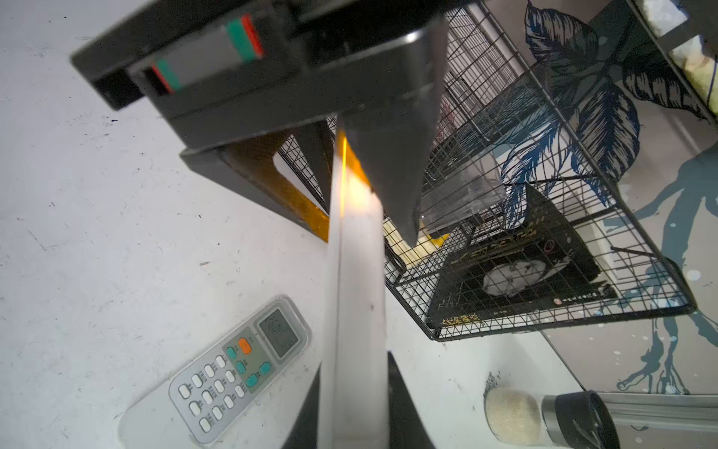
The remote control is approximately 2.1 in in width.
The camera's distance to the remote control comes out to 7.7 in.
